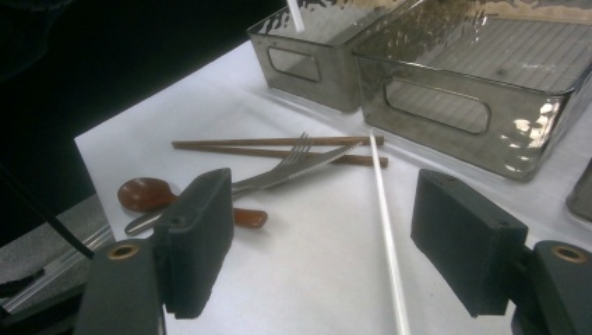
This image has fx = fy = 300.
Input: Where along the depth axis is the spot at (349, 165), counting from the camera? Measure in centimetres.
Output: Close to 27.3 centimetres.
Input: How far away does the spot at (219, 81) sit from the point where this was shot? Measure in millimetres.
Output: 464 millimetres, roughly.
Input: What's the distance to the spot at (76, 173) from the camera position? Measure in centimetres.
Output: The camera is 122.4 centimetres from the spot at (76, 173).
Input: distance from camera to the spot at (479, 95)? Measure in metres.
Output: Depth: 0.195 metres.
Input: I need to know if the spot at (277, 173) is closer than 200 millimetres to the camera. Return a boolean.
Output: false
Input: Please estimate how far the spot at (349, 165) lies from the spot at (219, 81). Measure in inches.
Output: My estimate is 11.2 inches.
